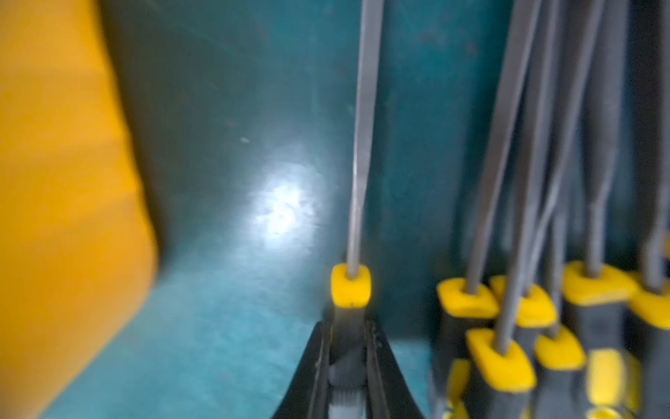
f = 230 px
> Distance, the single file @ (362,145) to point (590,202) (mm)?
67
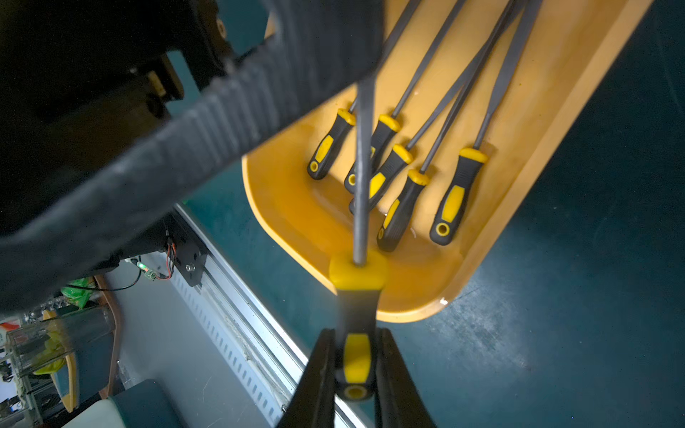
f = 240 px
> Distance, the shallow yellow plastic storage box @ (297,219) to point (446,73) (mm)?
139
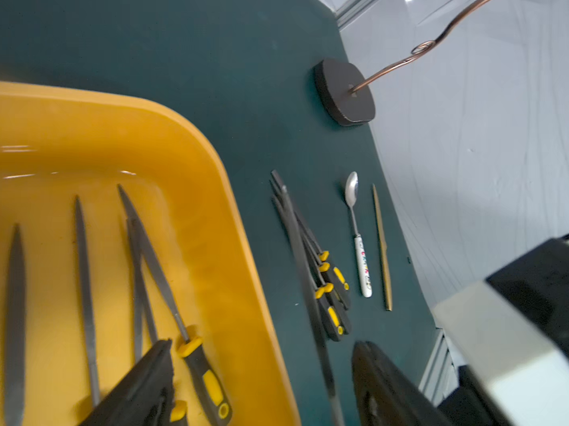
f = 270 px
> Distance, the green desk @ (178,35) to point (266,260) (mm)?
231
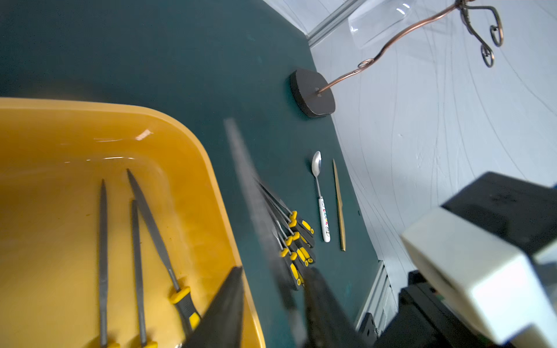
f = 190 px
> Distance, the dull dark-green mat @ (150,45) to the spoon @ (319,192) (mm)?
359
